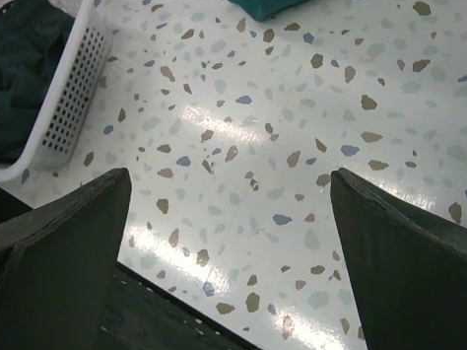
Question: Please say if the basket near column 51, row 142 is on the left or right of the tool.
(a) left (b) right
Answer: a

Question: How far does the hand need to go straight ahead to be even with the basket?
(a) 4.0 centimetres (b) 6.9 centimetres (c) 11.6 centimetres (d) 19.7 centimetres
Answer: d

